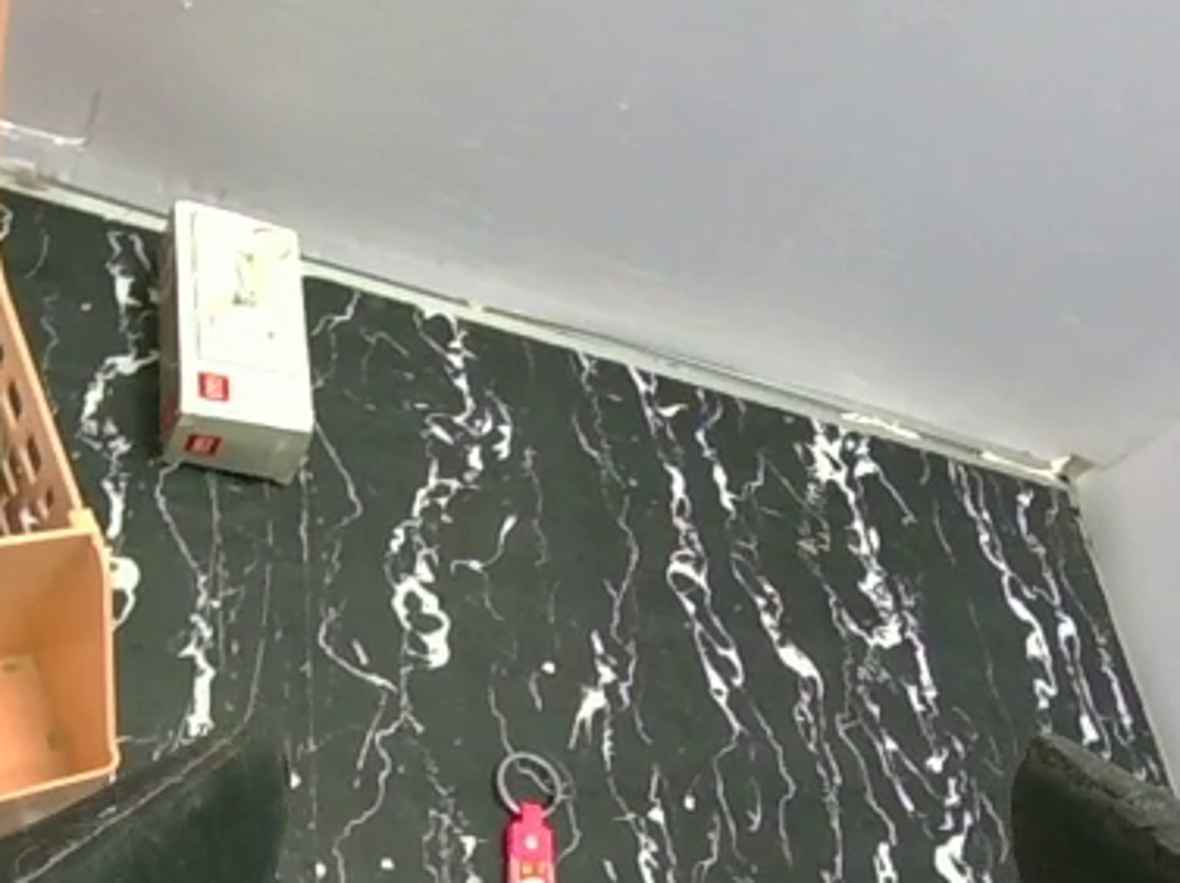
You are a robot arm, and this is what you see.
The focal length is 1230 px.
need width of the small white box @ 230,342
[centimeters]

6 centimeters

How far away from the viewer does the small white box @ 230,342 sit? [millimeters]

498 millimeters

